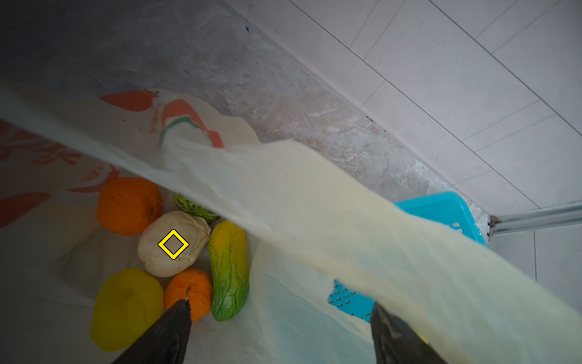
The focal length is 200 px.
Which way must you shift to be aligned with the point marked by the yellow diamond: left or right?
left
